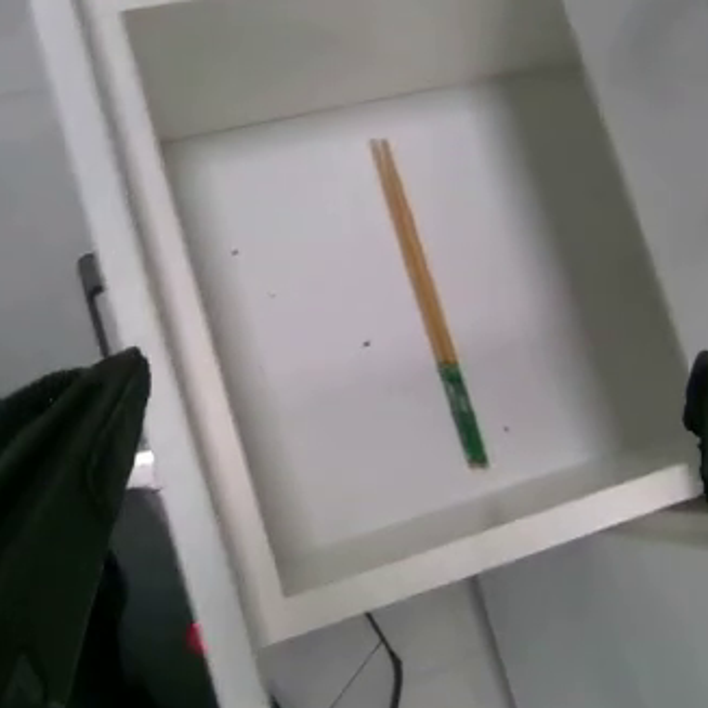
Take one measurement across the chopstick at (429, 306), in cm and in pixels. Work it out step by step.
True size ~ 23.8 cm
Edge pixels: (377, 139), (480, 467)
Size in the image = sqrt((480 - 377)**2 + (467 - 139)**2) = 344 px
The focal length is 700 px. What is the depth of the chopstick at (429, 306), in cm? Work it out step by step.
Depth = focal length * true size / size in the image = 700 * 23.8 / 344 = 48.4 cm
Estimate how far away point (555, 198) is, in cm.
49.9
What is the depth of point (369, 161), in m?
0.485
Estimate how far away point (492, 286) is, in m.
0.487
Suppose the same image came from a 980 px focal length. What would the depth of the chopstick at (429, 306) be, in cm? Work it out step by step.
Depth = focal length * true size / size in the image = 980 * 23.8 / 344 = 67.8 cm
